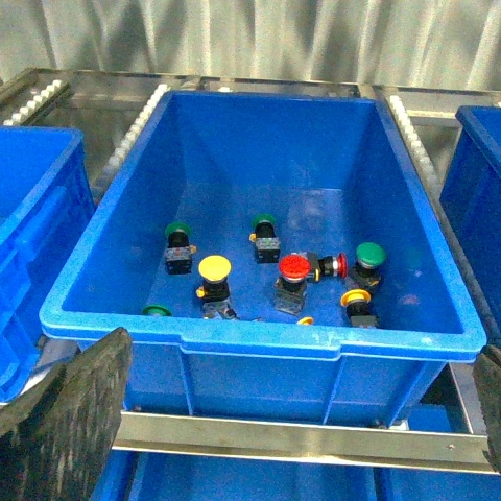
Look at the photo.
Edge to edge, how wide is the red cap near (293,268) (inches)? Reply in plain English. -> The real width of the red cap near (293,268) is roughly 1.6 inches.
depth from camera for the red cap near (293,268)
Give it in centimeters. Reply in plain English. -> In camera coordinates, the red cap near (293,268) has a depth of 51.6 centimeters.
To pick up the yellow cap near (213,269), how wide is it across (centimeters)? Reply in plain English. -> Edge to edge, the yellow cap near (213,269) spans 4.0 centimeters.
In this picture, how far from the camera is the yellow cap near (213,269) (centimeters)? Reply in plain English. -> The estimated depth of the yellow cap near (213,269) from the camera is 51.8 centimeters.
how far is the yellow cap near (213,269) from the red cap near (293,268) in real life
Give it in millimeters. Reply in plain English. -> The distance separating the red cap near (293,268) and the yellow cap near (213,269) is roughly 99 millimeters.
